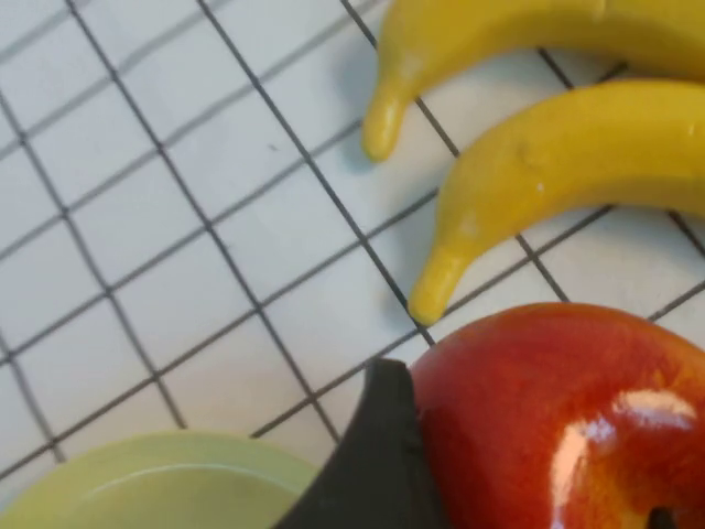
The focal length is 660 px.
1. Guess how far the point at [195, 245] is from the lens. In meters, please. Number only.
0.272
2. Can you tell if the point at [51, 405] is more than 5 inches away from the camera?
Yes.
